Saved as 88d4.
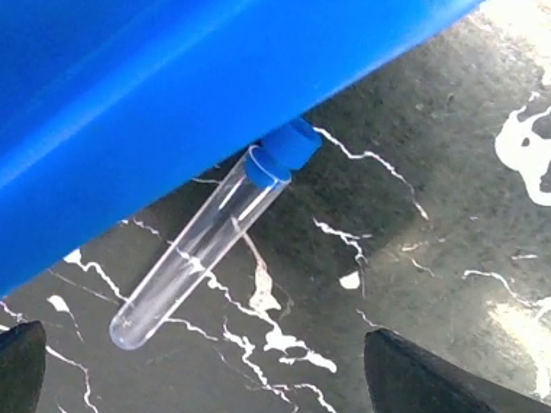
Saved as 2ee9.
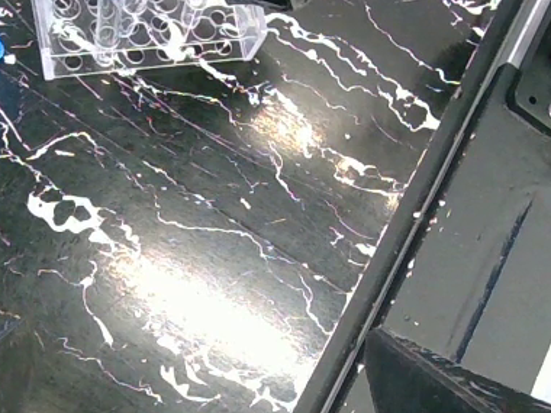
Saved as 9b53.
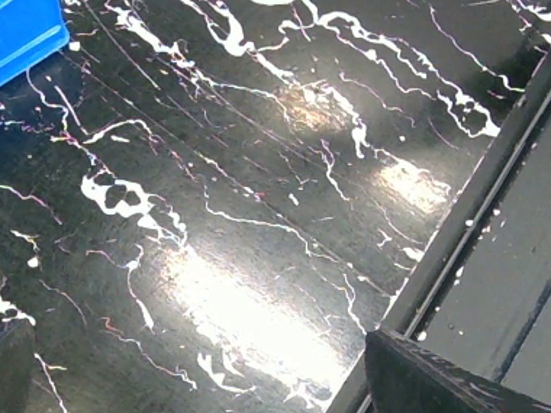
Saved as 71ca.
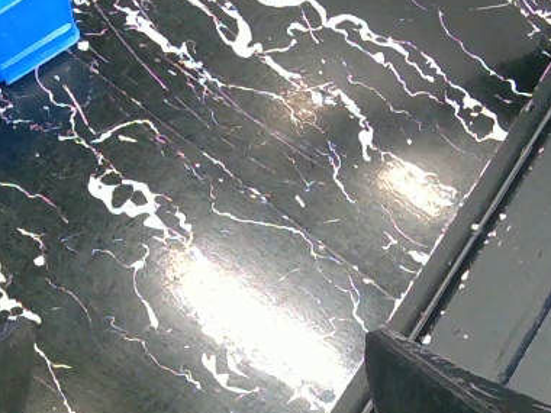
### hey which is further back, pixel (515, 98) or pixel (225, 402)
pixel (515, 98)

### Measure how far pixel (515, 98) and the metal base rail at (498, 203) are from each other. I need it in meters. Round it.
0.08 m

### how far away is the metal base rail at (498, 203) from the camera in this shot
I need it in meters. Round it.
0.40 m

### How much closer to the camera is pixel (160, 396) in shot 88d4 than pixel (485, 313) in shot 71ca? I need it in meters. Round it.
0.19 m

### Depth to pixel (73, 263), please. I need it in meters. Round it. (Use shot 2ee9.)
0.32 m

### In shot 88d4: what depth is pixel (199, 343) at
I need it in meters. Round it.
0.18 m

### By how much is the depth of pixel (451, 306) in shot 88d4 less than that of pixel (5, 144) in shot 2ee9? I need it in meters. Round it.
0.15 m

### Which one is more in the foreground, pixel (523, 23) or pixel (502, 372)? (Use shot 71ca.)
pixel (502, 372)

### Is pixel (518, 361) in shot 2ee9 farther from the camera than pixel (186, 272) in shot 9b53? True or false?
true

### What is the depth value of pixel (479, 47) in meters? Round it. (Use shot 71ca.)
0.42 m

